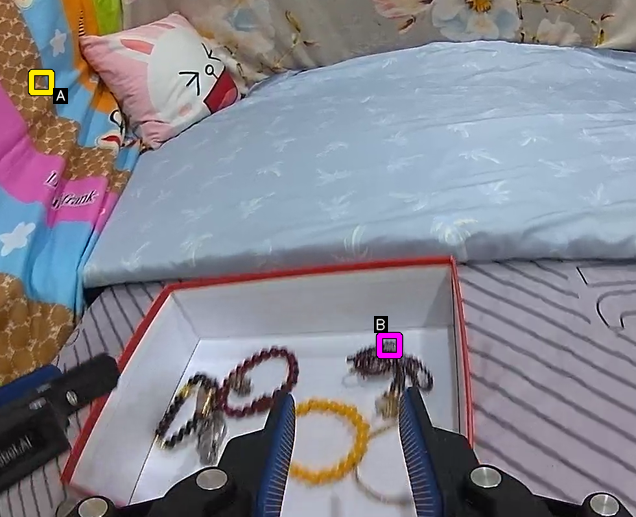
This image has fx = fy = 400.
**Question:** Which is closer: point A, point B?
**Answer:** It's point B.

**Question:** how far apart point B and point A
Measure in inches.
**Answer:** It's about 31.5 in.

